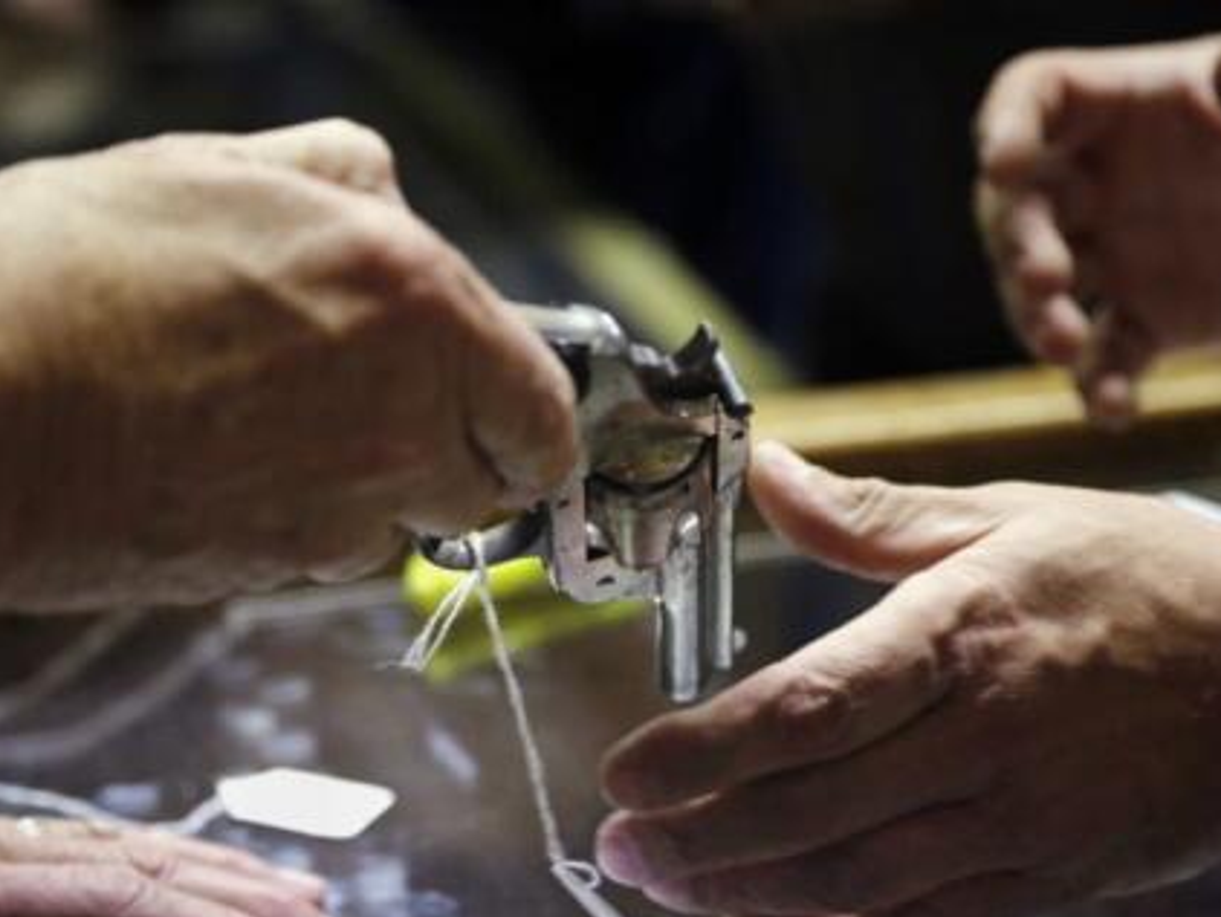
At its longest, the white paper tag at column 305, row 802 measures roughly 4.9 centimetres.
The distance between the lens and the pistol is 79.9 centimetres.
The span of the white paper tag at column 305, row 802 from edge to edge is 1.8 centimetres.
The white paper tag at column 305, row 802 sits 92.8 centimetres from the camera.
